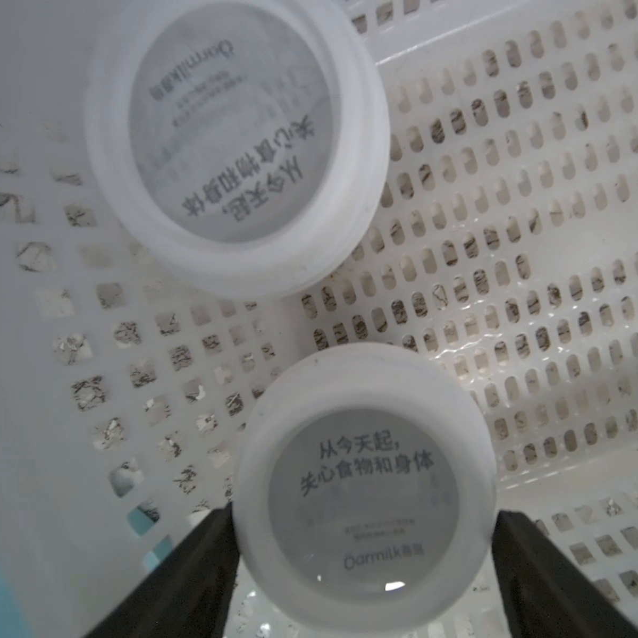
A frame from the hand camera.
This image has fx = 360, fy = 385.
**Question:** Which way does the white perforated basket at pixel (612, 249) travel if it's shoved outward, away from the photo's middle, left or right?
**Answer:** Right.

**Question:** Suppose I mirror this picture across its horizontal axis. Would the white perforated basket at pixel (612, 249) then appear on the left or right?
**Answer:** Right.

